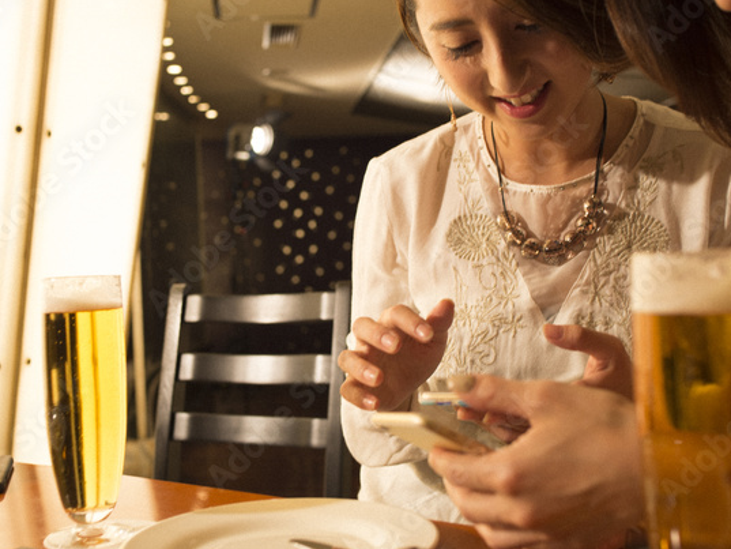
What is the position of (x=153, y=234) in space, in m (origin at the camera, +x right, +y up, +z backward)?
(-2.52, 0.47, -9.94)

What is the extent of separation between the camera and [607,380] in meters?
1.03

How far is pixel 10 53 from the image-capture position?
92.4 inches

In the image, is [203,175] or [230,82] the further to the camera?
[203,175]

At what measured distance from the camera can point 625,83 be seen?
9.60m

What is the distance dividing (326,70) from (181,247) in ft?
11.4

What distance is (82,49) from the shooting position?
2720 mm

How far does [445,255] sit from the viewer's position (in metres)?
1.77

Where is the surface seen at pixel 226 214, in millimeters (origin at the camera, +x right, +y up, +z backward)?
(-2042, 886, -12327)

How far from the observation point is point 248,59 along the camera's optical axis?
8518 mm

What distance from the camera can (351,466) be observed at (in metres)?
3.87

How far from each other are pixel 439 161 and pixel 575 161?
302 mm

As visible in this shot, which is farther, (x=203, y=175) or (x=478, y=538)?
(x=203, y=175)

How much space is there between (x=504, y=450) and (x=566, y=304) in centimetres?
100

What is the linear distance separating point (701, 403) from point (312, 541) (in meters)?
0.43

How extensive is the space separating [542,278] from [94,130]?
1848 mm

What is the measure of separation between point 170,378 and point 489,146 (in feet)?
2.81

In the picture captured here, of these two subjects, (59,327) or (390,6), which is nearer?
(59,327)

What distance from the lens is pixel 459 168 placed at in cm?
185

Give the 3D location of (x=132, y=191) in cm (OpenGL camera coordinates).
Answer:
(-94, 33, -336)

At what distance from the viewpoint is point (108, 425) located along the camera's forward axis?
0.92m

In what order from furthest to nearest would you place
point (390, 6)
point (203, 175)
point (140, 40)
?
1. point (203, 175)
2. point (390, 6)
3. point (140, 40)

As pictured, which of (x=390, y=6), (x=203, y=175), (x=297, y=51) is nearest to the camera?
(x=390, y=6)
